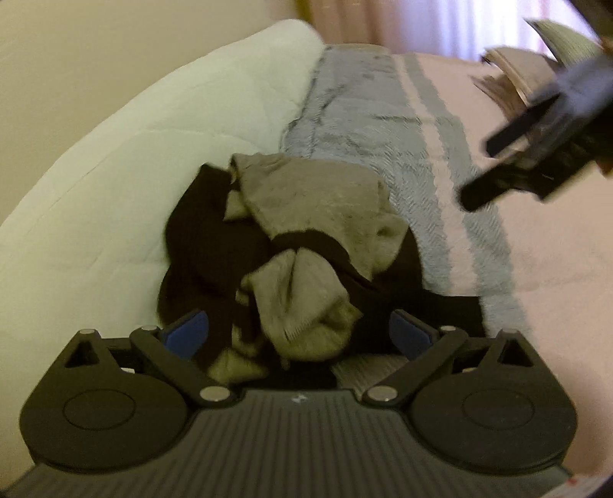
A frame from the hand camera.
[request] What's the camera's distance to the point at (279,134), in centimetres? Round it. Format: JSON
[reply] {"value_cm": 43}
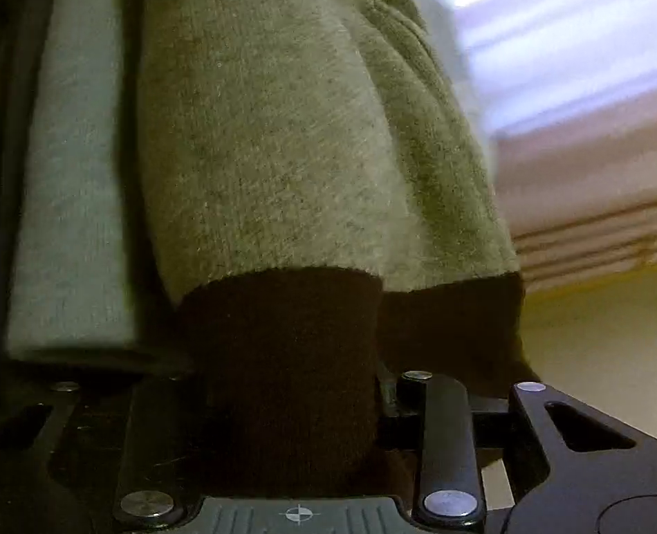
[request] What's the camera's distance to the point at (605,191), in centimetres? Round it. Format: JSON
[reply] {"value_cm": 144}
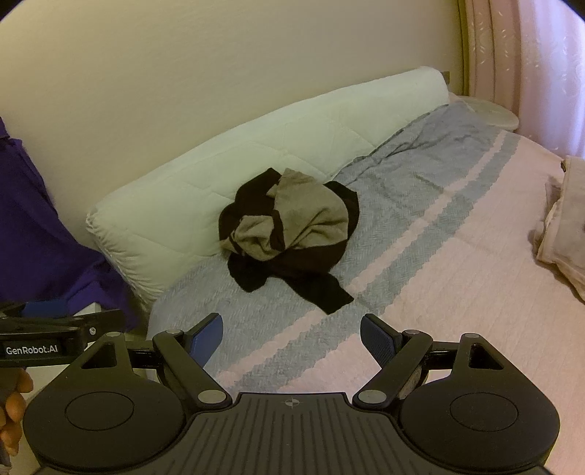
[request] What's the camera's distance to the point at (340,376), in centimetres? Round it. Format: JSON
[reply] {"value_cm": 41}
